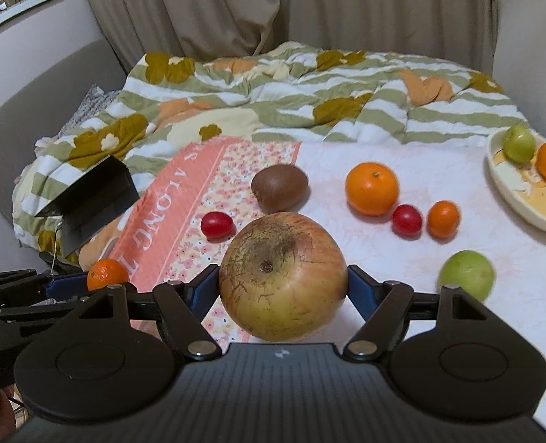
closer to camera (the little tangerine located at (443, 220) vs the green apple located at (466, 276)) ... green apple
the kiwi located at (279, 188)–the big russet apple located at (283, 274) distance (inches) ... 7.2
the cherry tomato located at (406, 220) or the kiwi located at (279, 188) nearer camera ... cherry tomato
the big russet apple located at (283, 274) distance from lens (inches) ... 4.4
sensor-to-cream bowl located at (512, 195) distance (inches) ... 8.5
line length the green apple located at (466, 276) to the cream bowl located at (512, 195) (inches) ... 5.5
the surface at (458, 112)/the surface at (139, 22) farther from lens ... surface at (139, 22)
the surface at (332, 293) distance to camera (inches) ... 4.4
